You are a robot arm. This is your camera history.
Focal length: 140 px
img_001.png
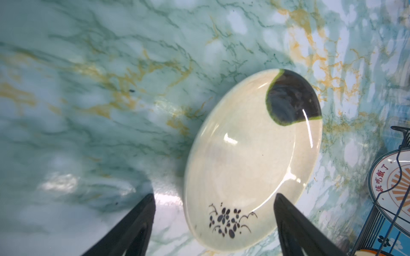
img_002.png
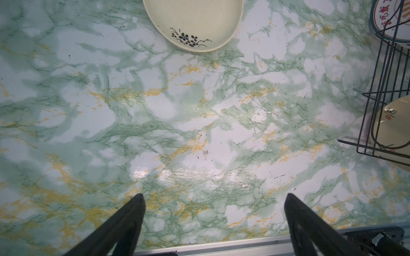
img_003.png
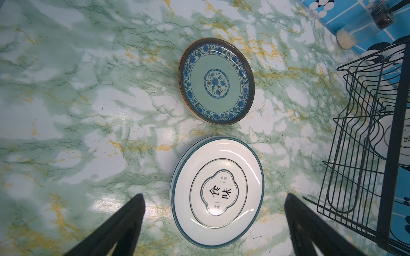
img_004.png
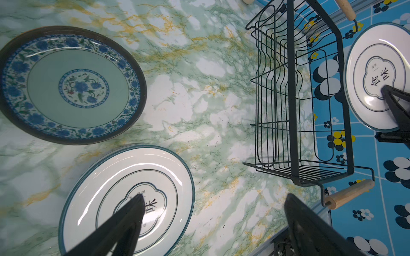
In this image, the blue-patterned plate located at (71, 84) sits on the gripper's left.
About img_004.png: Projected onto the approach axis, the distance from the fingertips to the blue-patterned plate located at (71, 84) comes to 13 centimetres.
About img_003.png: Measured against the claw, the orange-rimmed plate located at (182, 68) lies left.
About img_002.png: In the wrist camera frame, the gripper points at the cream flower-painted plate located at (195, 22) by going up.
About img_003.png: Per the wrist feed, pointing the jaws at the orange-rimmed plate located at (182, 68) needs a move up.
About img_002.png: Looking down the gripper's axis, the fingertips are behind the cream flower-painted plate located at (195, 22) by 21 centimetres.
